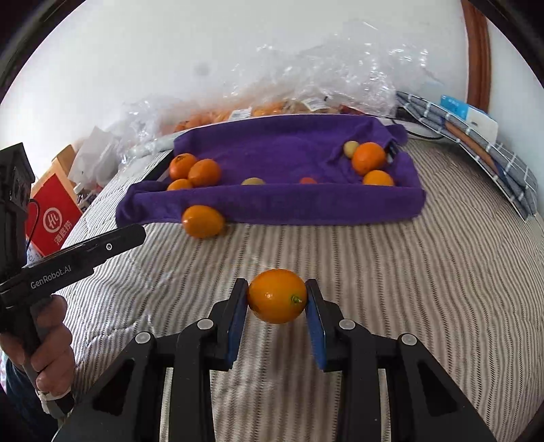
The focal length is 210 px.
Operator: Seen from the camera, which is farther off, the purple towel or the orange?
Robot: The purple towel.
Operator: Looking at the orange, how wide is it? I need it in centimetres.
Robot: Approximately 3.2 cm.
